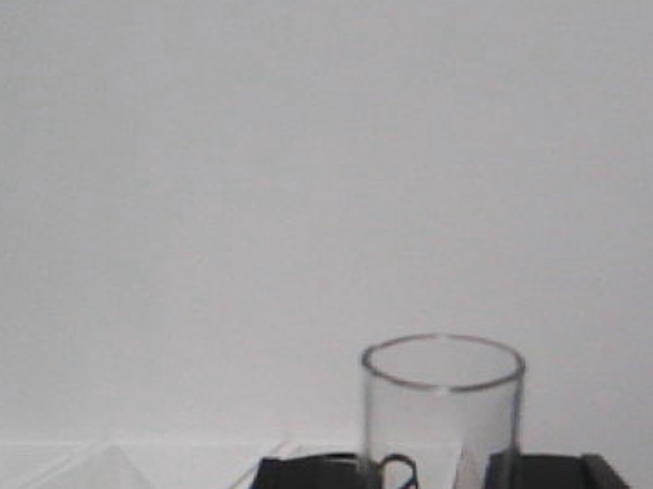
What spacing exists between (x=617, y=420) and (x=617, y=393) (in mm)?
20

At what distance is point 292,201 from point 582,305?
0.758 ft

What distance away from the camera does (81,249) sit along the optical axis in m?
0.76

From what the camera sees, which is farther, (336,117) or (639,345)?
(336,117)

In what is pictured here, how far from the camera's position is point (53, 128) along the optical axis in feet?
2.48

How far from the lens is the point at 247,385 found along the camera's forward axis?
28.40 inches

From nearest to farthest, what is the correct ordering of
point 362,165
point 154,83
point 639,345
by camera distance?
point 639,345 < point 362,165 < point 154,83

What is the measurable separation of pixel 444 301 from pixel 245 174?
0.18 meters

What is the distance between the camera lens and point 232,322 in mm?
721

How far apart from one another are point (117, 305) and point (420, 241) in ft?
0.84

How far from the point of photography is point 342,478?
0.10 metres

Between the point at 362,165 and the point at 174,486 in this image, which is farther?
the point at 174,486

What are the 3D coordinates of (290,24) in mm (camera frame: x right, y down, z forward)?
(-25, -163, 688)

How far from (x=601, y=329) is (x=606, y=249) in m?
0.06

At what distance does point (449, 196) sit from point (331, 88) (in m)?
0.12

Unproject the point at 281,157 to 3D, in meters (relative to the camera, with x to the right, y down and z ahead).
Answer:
(-0.033, -0.066, 0.698)

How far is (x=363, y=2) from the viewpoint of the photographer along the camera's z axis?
669mm

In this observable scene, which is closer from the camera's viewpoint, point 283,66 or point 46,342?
point 283,66

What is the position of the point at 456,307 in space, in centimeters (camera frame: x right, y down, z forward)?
(9.6, 4.7, 66.2)

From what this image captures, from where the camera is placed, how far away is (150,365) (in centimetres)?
74.7

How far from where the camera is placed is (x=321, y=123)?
68.6 cm

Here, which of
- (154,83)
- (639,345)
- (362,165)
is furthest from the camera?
(154,83)

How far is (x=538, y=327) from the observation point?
64.4cm
